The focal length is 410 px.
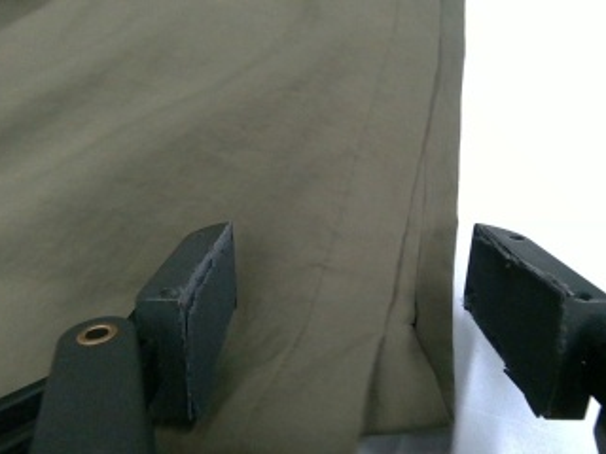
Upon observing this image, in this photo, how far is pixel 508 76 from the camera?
0.152 meters

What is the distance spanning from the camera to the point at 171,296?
0.220ft

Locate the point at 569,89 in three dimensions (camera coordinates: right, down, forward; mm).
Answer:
(100, -51, 150)

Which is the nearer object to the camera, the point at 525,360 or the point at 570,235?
the point at 525,360

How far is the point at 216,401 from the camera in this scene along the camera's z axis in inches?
3.52

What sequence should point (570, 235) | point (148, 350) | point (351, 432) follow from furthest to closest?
point (570, 235) > point (351, 432) > point (148, 350)

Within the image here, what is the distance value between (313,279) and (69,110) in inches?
3.56

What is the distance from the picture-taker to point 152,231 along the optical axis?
10.6cm

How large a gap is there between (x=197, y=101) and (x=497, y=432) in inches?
4.82

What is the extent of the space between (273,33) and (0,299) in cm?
12.1

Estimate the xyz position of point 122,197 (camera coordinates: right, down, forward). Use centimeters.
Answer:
(-4.7, -0.8, 10.9)

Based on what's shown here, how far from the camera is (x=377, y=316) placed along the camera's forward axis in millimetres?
97

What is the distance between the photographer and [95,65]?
0.135m

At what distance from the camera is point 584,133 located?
141 millimetres

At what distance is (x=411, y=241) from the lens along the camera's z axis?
10.5 centimetres

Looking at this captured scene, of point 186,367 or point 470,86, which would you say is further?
point 470,86

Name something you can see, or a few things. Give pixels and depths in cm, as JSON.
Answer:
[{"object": "garment", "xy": [201, 142], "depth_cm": 11.9}]

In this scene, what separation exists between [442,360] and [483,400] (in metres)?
0.013
